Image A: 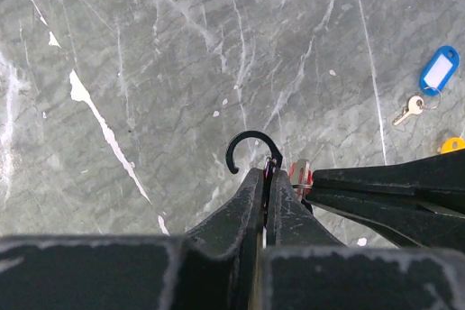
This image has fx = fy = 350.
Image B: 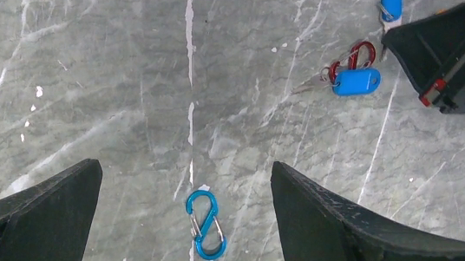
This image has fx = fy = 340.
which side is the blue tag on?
right
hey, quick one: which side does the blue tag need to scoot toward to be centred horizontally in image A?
left
